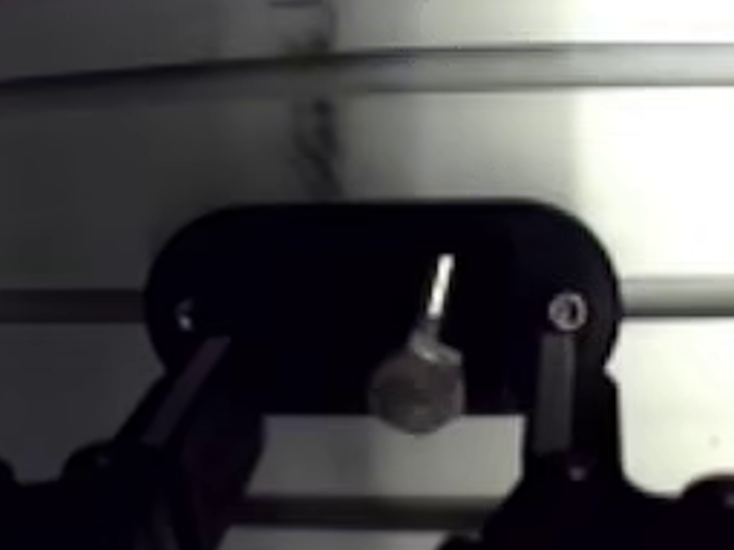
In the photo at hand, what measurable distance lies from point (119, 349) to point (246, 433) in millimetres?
89

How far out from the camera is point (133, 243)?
0.252 metres

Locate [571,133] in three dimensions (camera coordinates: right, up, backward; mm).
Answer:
(43, 30, -228)

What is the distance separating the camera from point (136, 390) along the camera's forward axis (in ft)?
0.851

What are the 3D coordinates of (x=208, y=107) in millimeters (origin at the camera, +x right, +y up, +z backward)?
(-36, 37, -242)

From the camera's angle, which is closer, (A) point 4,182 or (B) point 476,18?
(B) point 476,18

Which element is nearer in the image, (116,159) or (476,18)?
(476,18)

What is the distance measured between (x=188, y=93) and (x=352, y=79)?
0.039 meters

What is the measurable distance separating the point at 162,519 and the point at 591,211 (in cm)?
12.4

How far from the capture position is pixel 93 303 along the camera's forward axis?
264 mm

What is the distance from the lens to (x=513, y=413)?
0.230 meters

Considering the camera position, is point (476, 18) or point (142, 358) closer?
point (476, 18)

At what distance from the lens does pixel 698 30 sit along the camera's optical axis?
0.713 feet

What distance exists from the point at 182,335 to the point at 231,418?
7.2cm

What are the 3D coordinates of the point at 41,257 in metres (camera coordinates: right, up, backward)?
(-0.078, 0.004, -0.257)

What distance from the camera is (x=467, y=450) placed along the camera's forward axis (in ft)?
0.809

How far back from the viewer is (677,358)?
233 millimetres

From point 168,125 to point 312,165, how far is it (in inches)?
1.37

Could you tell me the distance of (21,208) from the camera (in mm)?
256

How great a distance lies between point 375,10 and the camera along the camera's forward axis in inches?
9.07

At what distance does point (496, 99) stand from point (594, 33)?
25 mm
